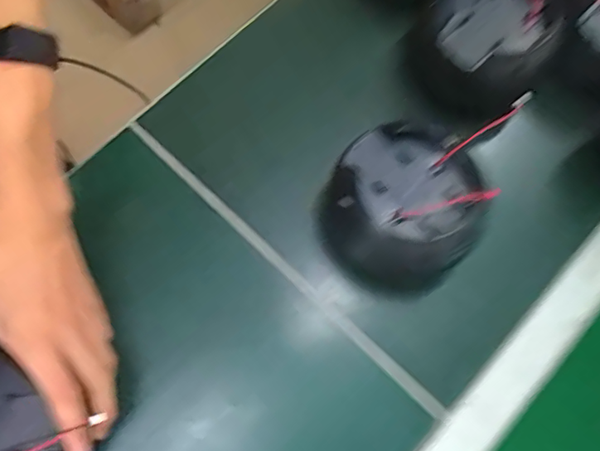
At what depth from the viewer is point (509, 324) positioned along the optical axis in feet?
1.566

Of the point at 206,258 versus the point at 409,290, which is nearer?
the point at 409,290

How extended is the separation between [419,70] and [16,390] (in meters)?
0.432

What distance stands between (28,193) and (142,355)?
0.825 ft

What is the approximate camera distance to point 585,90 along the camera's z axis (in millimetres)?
506

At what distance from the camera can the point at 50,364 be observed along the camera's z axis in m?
0.360

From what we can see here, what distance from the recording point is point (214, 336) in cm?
53.9

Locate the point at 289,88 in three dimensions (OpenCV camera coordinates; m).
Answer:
(-0.011, -0.147, 0.562)

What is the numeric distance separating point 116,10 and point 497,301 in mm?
1251

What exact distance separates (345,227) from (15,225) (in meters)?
0.253

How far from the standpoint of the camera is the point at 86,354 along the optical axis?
382 mm

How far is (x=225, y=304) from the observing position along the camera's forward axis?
0.533 m

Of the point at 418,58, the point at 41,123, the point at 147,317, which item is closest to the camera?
the point at 41,123

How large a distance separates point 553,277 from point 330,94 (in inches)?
10.89

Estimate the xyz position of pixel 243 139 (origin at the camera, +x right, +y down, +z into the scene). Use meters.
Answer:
(-0.058, -0.088, 0.536)

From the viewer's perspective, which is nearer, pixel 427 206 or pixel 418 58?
pixel 427 206

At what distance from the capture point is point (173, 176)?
0.515 m

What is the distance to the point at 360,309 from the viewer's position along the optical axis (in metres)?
0.534

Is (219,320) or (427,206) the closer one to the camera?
(427,206)

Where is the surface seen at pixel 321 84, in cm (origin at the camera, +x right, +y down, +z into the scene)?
(2.2, -14.7, 55.2)

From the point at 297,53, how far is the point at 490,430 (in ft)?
1.359

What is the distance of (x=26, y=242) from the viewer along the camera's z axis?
0.357 metres

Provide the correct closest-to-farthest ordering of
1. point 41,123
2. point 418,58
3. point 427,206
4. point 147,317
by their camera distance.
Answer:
1. point 41,123
2. point 427,206
3. point 418,58
4. point 147,317
